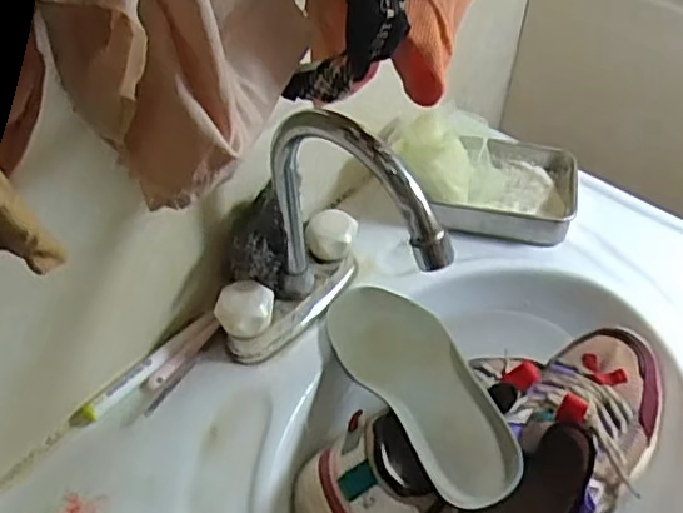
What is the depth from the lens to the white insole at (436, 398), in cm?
54.0
